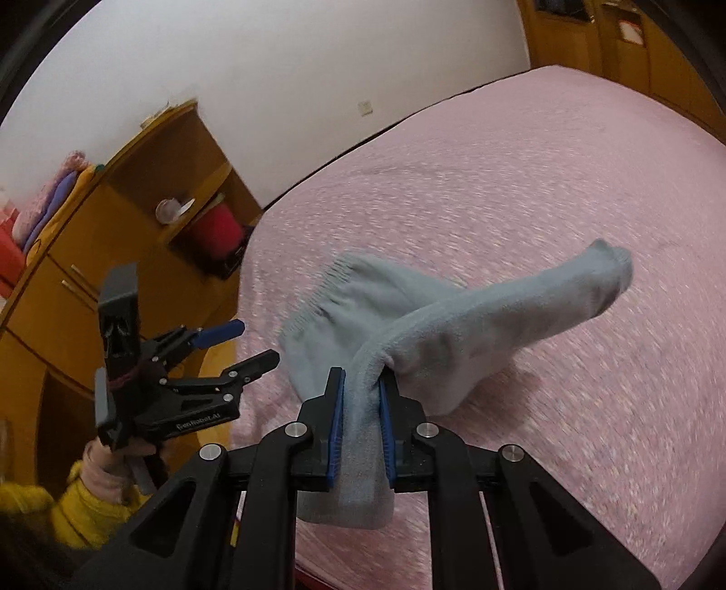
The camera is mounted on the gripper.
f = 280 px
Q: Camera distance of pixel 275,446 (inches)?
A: 2.8 inches
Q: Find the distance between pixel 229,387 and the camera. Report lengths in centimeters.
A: 18.5 centimeters
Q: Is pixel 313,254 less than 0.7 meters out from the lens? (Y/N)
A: Y
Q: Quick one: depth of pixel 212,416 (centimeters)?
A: 16.4 centimeters
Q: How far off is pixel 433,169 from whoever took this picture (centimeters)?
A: 38.6 centimeters
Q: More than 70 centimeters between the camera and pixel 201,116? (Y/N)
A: Y
